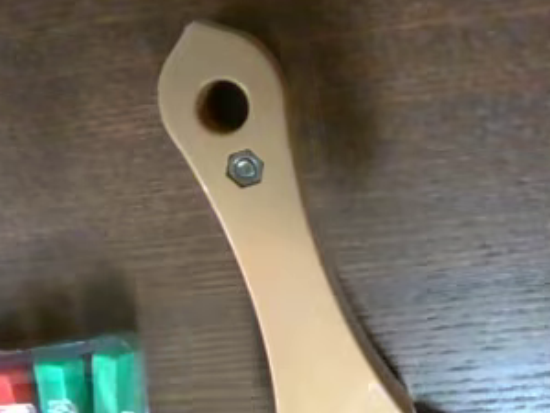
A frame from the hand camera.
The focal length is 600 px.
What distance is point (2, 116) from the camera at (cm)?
About 14.3 cm

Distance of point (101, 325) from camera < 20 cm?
Yes

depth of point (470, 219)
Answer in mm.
About 136 mm

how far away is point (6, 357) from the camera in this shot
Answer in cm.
About 14.2 cm

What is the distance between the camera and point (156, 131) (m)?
About 0.140 m

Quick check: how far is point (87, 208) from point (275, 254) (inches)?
About 2.0 in

